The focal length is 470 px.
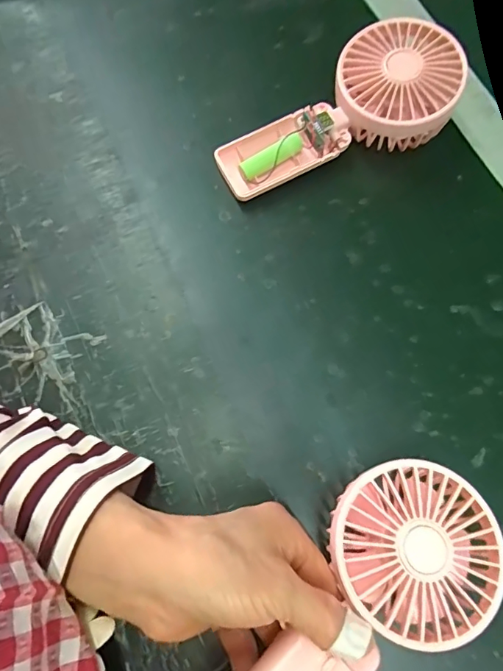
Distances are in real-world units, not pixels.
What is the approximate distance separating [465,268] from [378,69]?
152 mm

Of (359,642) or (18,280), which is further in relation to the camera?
(18,280)

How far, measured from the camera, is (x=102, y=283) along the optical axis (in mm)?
329

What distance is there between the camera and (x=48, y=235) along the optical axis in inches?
13.31

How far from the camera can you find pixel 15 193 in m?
0.349

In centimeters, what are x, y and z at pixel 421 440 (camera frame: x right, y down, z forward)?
(10.8, 6.7, 30.3)

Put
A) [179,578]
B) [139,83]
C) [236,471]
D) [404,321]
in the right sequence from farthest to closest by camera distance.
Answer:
[139,83] → [404,321] → [236,471] → [179,578]

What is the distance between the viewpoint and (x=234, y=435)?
0.300 metres

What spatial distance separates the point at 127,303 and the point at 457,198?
254 mm

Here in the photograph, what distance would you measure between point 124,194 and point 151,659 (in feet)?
0.982

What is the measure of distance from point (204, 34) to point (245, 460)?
1.138ft

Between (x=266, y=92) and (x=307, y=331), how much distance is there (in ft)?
0.681

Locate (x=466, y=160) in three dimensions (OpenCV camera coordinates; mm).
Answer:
(165, -134, 364)

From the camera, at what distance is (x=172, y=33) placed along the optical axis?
0.391 meters

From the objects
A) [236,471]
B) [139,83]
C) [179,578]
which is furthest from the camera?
[139,83]

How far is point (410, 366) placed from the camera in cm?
31.6

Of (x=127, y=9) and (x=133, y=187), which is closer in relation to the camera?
(x=133, y=187)

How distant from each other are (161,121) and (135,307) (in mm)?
148

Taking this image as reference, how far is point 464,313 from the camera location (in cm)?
32.7

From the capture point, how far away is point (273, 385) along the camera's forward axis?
31.0cm

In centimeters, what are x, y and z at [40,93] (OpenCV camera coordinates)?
(-16.5, -18.9, 37.1)

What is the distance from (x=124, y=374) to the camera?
31.1cm

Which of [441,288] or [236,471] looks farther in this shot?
[441,288]
